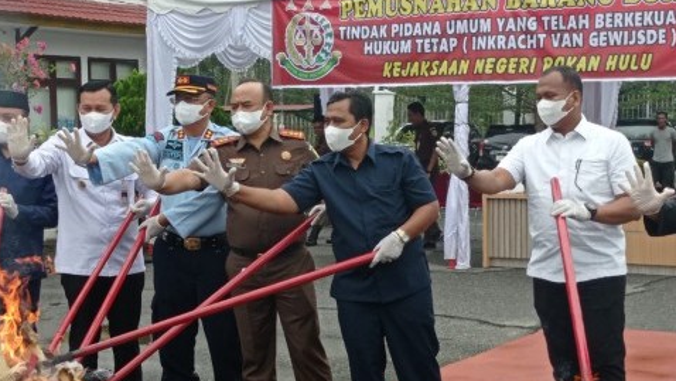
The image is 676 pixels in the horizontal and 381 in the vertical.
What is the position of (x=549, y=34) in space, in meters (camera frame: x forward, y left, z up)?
(11.05, -2.06, 1.52)

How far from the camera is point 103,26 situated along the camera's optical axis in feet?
63.1

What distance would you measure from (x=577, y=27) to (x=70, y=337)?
21.1 ft

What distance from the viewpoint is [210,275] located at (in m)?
5.94

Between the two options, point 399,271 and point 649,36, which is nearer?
point 399,271

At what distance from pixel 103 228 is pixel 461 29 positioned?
6230 millimetres

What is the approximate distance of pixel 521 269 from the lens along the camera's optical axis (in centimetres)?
1255

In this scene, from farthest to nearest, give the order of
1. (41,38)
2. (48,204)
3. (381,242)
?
(41,38) > (48,204) > (381,242)

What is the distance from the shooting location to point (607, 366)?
5.03 metres

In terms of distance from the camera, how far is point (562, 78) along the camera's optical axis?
5163mm

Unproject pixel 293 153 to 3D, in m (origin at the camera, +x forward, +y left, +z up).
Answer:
(5.74, 0.22, 0.18)

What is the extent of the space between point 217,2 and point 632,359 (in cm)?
692

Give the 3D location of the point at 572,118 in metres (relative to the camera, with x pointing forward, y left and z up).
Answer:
(5.20, -1.08, 0.33)

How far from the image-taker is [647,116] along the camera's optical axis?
97.4ft

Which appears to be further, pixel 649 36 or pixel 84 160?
pixel 649 36

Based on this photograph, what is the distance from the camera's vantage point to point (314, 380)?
555 cm

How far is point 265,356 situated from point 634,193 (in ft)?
6.73

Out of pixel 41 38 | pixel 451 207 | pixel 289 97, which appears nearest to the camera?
pixel 451 207

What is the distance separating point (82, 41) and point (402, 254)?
50.6 feet

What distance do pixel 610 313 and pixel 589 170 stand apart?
2.13 ft

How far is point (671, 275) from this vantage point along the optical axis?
11836 mm

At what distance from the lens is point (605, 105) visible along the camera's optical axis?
1309cm

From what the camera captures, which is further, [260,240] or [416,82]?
[416,82]
